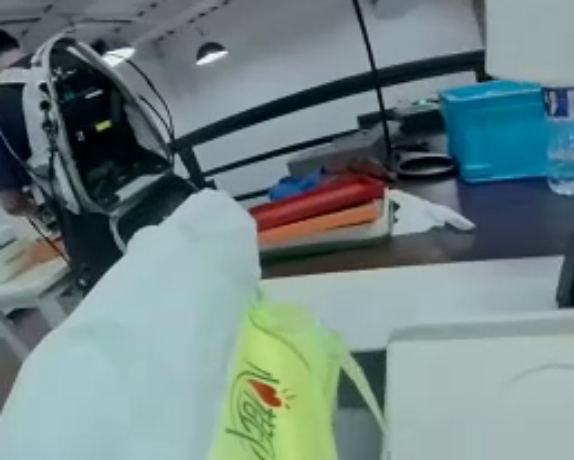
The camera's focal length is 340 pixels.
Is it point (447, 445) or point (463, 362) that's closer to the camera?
Point (447, 445)
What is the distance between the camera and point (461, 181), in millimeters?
Approx. 670 millimeters
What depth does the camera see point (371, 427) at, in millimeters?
Approx. 211 millimeters
